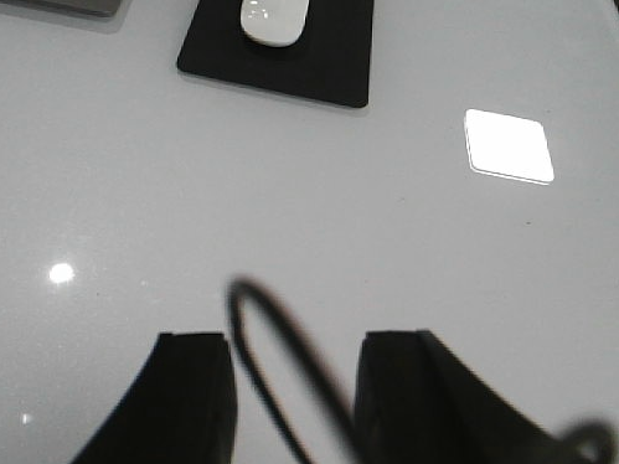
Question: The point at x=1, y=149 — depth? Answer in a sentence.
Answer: From where the picture was taken, the point at x=1, y=149 is about 42 cm away.

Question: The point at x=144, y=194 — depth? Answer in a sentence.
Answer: From where the picture was taken, the point at x=144, y=194 is about 42 cm away.

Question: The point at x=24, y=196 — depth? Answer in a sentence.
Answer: From where the picture was taken, the point at x=24, y=196 is about 40 cm away.

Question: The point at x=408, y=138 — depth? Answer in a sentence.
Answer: From where the picture was taken, the point at x=408, y=138 is about 50 cm away.

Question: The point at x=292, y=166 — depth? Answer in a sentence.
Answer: From where the picture was taken, the point at x=292, y=166 is about 46 cm away.

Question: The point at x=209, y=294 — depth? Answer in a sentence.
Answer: From where the picture was taken, the point at x=209, y=294 is about 38 cm away.

